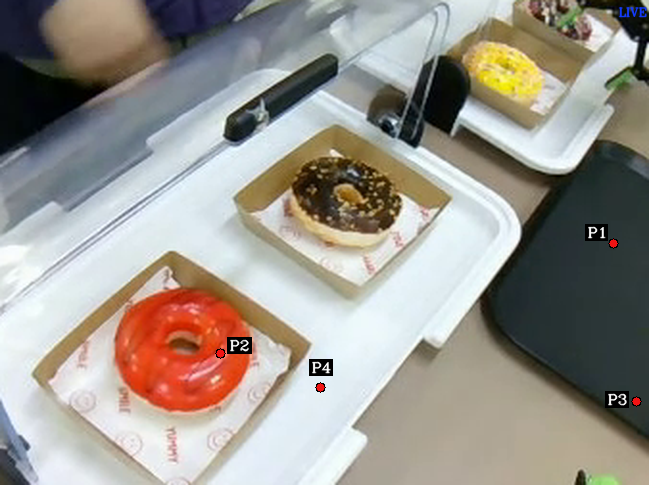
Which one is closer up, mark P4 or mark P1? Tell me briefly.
Mark P4, by the look of it.
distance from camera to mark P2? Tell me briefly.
Depth: 45.8 cm.
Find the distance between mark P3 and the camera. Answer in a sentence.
The camera is 53.7 cm from mark P3.
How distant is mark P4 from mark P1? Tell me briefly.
Close to 35.1 cm.
